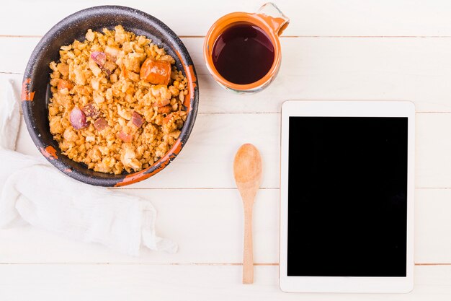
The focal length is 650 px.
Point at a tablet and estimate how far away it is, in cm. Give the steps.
Location: (347, 196)
Edges: (346, 291), (347, 101)
Size in the image = √((347 - 346)² + (291 - 101)²) = 190 px
Actual size ≈ 24.0 cm
Distance from the camera = focal length × actual size / size in the image = 650 × 24.0 / 190 = 82.1 cm
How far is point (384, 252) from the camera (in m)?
0.822
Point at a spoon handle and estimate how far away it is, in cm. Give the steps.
Location: (248, 245)
Edges: (248, 202), (248, 284)
Size in the image = 284 - 202 = 82 px
Actual size ≈ 10.4 cm
Distance from the camera = focal length × actual size / size in the image = 650 × 10.4 / 82 = 82.4 cm
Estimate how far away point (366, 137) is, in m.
0.816
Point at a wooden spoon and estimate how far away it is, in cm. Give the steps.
Location: (248, 195)
Edges: (248, 144), (248, 282)
Size in the image = 282 - 144 = 138 px
Actual size ≈ 17.6 cm
Distance from the camera = focal length × actual size / size in the image = 650 × 17.6 / 138 = 82.9 cm
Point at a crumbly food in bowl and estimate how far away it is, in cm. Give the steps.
Location: (116, 102)
Edges: (97, 32), (135, 171)
Size in the image = √((135 - 97)² + (171 - 32)²) = 144 px
Actual size ≈ 17.3 cm
Distance from the camera = focal length × actual size / size in the image = 650 × 17.3 / 144 = 78.1 cm
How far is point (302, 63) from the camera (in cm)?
83.0
